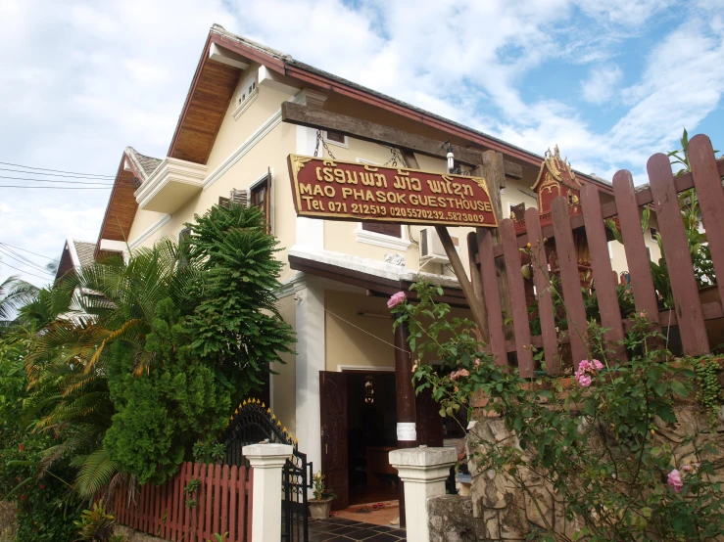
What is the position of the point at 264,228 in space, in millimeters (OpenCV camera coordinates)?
(-1382, -601, 8023)

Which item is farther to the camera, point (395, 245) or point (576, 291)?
point (395, 245)

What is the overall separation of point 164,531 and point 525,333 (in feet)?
16.7

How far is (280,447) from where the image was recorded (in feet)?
17.7

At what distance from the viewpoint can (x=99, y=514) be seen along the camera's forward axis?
7410 mm

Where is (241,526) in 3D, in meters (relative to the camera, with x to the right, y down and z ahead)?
(-1.17, 2.50, 5.54)

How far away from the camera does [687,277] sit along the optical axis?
3.37m

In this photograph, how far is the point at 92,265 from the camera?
8531mm

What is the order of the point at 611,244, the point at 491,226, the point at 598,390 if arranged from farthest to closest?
1. the point at 611,244
2. the point at 491,226
3. the point at 598,390

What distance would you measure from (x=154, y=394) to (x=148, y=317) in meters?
1.32

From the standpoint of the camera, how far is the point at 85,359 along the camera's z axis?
802 centimetres

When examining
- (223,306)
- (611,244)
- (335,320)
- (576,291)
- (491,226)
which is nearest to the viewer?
(576,291)

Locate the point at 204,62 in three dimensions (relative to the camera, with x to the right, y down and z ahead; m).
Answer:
(-3.22, -4.27, 11.60)

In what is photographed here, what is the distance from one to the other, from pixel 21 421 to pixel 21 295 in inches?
266

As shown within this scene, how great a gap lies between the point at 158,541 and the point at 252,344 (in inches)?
101

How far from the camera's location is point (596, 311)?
4.20 metres

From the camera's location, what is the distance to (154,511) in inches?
274

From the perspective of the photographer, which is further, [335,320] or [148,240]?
[148,240]

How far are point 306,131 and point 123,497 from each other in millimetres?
6275

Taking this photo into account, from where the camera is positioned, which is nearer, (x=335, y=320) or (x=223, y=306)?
(x=223, y=306)

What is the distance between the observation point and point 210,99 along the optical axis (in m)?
12.4

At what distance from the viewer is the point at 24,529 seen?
7.86 m

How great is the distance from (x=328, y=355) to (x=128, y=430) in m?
3.26
